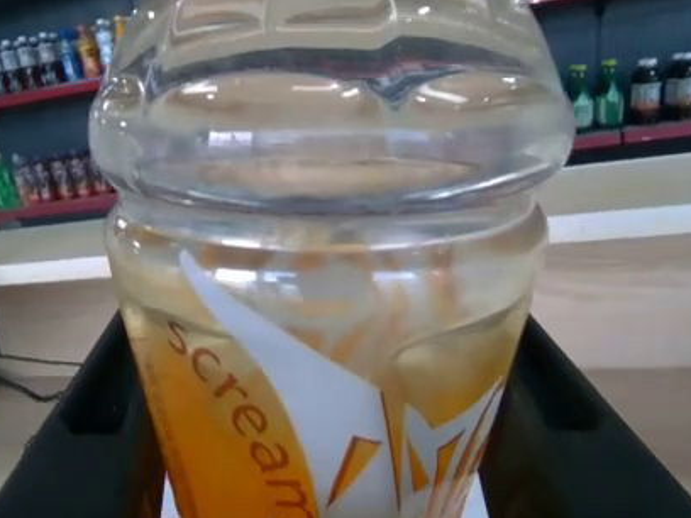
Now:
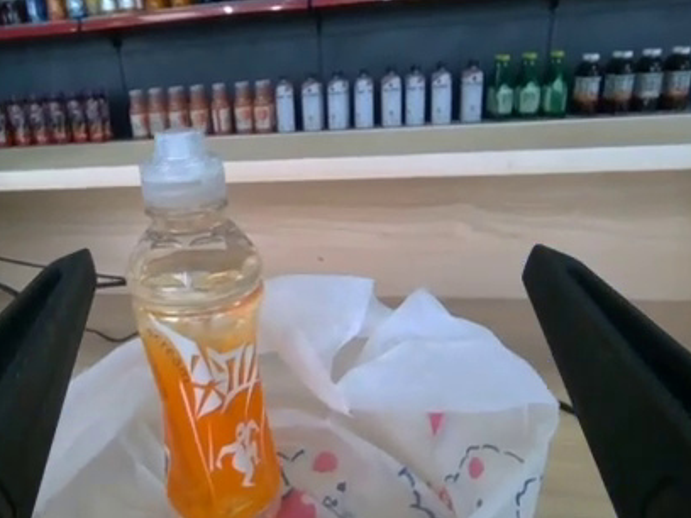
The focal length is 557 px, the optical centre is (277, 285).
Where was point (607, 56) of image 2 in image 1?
[666, 60]
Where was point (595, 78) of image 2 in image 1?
[654, 84]
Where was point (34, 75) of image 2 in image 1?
[73, 131]
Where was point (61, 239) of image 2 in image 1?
[79, 322]
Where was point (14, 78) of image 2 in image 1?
[54, 136]
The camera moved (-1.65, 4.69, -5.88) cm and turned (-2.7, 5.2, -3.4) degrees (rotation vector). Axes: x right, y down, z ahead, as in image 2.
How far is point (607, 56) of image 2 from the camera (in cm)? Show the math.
Match in image 1: (666, 60)
Lens distortion: small
Without the rotation = (666, 60) rotated by (2.7, -5.2, 3.4) degrees = (614, 64)
Parallax in y = 64 - 56 = 8 px, too small to triangulate
Depth by eye ~ 159.9 cm
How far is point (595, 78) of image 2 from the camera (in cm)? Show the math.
Match in image 1: (654, 84)
Lens distortion: small
Without the rotation = (654, 84) rotated by (2.7, -5.2, 3.4) degrees = (601, 87)
Parallax in y = 87 - 78 = 9 px, too small to triangulate
Depth by eye ~ 162.3 cm
